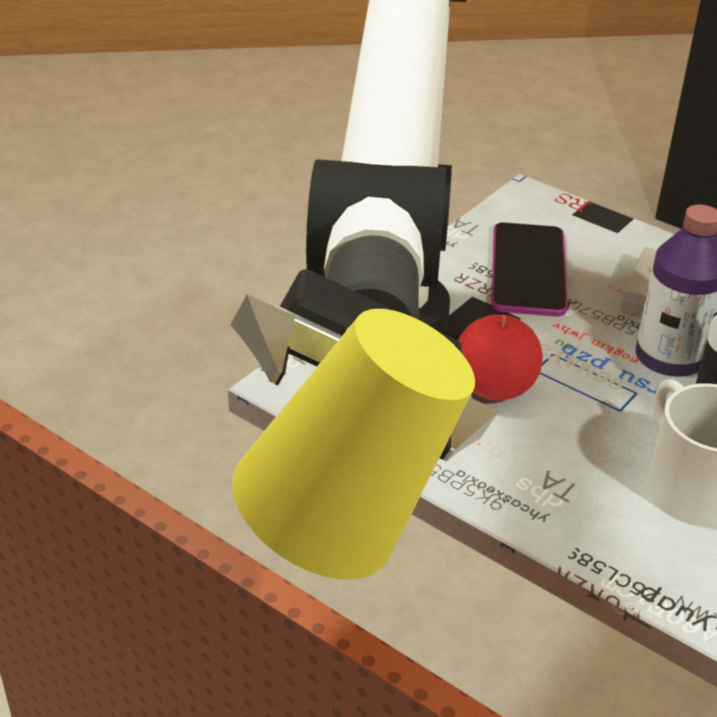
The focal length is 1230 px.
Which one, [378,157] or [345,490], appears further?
[378,157]

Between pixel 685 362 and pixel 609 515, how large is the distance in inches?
8.08

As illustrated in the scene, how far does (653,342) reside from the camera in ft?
3.743

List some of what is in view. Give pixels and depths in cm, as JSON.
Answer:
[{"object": "bottle", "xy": [681, 297], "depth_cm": 109.7}, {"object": "mug", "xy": [682, 458], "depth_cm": 97.2}]

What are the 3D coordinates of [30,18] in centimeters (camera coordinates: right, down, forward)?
(-94.2, -97.7, 353.9)

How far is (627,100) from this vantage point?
3.481m

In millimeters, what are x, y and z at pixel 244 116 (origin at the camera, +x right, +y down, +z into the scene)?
(-309, -657, 3349)

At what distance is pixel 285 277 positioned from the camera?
276.9cm

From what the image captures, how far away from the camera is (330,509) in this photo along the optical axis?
1.896 ft

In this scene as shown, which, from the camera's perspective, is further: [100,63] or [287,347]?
[100,63]

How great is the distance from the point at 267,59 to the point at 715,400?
2819mm

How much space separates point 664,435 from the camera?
98.8cm

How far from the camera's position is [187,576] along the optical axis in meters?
0.738

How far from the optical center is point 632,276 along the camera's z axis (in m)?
1.229

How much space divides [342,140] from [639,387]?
7.298 feet

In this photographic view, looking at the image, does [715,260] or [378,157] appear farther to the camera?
[715,260]

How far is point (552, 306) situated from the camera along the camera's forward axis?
121.9 centimetres

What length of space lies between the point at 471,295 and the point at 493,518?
0.308 metres
